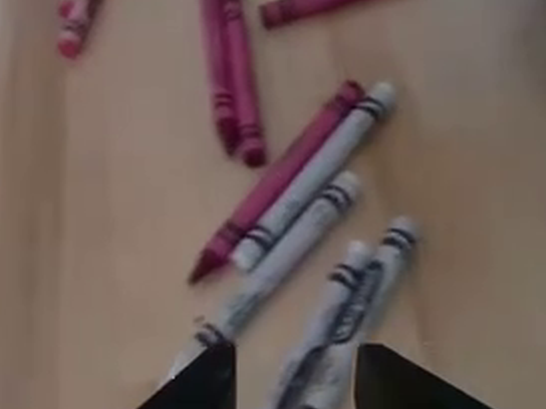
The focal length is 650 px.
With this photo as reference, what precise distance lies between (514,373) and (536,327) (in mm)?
15

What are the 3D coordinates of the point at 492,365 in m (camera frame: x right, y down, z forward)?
(0.061, 0.045, 0.180)

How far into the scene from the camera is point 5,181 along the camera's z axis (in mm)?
252

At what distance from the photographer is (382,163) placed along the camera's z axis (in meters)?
0.224

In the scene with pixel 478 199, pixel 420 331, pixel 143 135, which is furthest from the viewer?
pixel 143 135

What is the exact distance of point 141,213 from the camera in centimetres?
23.1

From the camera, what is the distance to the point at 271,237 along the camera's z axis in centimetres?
21.0

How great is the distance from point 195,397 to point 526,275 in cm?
14.1

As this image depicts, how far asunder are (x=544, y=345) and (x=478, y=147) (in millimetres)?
70

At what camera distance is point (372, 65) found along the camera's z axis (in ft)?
0.813

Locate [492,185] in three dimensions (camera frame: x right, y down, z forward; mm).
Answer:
(69, -6, 211)

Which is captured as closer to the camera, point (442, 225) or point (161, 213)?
point (442, 225)

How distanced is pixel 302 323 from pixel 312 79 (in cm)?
9.9

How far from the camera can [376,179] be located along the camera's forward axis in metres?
0.220

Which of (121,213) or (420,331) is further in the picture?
(121,213)

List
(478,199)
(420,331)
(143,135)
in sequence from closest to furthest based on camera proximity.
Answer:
(420,331) → (478,199) → (143,135)

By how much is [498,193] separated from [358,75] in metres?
0.070

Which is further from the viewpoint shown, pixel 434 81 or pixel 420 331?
pixel 434 81

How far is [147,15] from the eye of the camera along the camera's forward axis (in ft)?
0.947

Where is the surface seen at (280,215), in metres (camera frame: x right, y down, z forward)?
(0.002, 0.004, 0.212)

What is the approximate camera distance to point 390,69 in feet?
0.804

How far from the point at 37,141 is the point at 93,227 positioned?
53 millimetres

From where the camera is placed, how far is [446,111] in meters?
0.230
